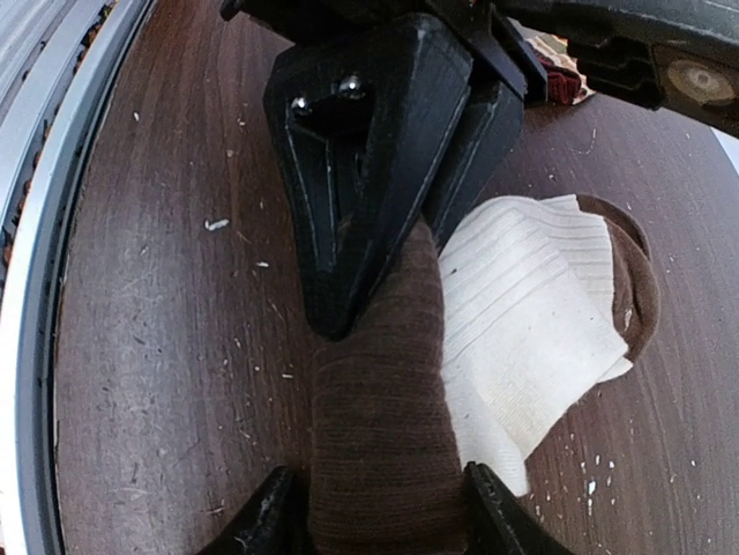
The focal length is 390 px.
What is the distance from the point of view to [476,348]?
123 mm

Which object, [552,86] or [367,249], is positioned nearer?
[367,249]

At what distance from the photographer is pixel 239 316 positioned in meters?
0.114

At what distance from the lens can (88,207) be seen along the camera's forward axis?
0.111m

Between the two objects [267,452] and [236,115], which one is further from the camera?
[236,115]

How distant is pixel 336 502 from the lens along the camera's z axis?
7.3 centimetres

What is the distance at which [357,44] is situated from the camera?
3.38 inches

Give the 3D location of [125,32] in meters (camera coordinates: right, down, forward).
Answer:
(-0.131, -0.127, 0.150)

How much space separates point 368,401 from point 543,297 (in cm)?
7.6

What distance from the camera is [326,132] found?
0.114 meters

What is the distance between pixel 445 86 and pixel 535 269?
0.249ft

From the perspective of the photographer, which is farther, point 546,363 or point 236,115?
point 236,115

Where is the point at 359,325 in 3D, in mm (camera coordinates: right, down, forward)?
(-4, 12, 95)

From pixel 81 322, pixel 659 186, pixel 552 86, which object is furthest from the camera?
pixel 659 186

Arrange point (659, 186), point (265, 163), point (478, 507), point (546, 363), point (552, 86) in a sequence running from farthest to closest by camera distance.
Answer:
point (659, 186) > point (552, 86) > point (265, 163) > point (546, 363) > point (478, 507)

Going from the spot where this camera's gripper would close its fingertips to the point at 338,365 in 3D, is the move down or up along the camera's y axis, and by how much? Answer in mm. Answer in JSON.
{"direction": "up", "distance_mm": 33}

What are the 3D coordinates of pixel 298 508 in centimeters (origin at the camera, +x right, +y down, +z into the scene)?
(-2.1, 6.4, 9.3)

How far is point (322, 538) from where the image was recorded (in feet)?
0.224

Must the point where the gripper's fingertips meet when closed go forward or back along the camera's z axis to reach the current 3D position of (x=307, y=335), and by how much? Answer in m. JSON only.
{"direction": "forward", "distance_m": 0.027}

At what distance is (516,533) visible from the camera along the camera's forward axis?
5.9 cm

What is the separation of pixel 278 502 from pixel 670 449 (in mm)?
189

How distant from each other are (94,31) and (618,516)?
0.347 meters

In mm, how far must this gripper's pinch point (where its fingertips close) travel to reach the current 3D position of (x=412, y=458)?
22

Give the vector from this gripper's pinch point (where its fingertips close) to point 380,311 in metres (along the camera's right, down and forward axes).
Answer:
(0.000, -0.046, 0.002)

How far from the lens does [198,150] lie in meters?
0.133

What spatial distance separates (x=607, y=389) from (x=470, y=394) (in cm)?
8.0
